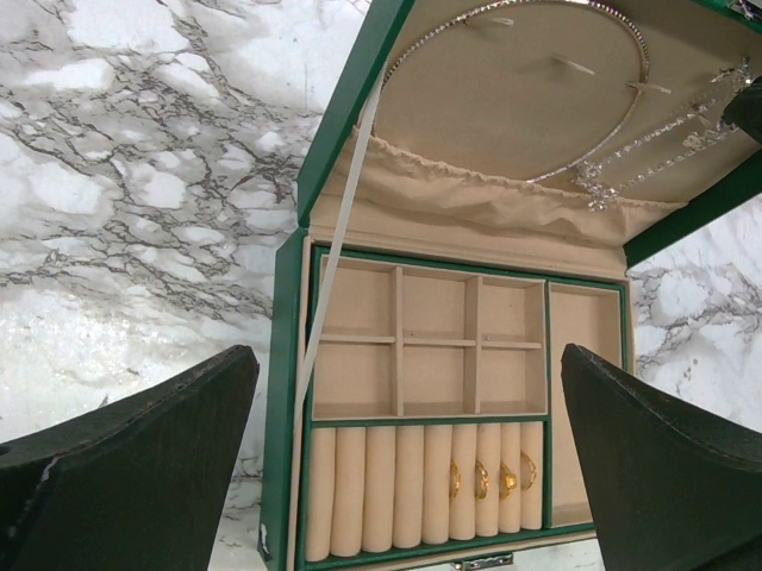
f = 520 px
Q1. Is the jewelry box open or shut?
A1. The jewelry box is open.

Q2. How much lateral travel brings the tool tip in line with the green box @ (286, 357)? I need it in cm.
A2. 6.5 cm to the left

Q3. how far forward along the gripper's axis is the green box @ (286, 357) relative to the finger tips
I need it in cm.
A3. 5.9 cm

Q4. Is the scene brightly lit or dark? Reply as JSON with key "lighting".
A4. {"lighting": "brightly lit"}

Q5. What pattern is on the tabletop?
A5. White and grey marble veining

